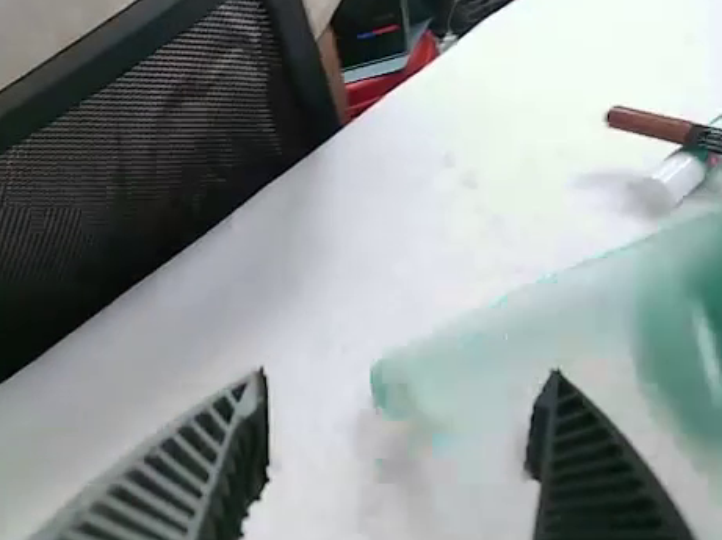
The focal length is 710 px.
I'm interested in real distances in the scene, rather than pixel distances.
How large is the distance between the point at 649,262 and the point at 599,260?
2.0cm

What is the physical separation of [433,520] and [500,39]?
35.7 cm

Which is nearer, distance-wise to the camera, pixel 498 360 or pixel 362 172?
pixel 498 360

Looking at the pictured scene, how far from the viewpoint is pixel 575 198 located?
0.357m

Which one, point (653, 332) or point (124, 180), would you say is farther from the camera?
point (124, 180)

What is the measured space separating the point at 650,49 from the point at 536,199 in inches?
5.32

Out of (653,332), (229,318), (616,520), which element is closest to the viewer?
(616,520)

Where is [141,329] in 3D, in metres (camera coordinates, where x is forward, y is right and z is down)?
(0.430, -0.136, 0.037)

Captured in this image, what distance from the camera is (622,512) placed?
0.316 feet

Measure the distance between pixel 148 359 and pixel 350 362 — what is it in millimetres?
138

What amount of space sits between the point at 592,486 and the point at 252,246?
0.362 meters

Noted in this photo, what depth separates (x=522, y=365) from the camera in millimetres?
297

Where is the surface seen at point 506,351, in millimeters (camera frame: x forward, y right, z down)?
(305, 61, 34)

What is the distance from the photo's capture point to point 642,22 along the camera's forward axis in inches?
17.69

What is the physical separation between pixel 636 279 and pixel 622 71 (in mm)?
166

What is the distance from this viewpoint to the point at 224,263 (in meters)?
0.445

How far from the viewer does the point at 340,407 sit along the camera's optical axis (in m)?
0.319

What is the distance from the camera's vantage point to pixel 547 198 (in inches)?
14.36

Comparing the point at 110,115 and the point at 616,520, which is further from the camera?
the point at 110,115

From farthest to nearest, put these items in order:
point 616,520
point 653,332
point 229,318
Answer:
point 229,318 > point 653,332 > point 616,520

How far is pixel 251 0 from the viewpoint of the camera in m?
0.444

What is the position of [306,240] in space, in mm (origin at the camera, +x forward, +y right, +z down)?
(426, -33, -18)

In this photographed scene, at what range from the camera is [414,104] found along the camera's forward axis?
49.0cm
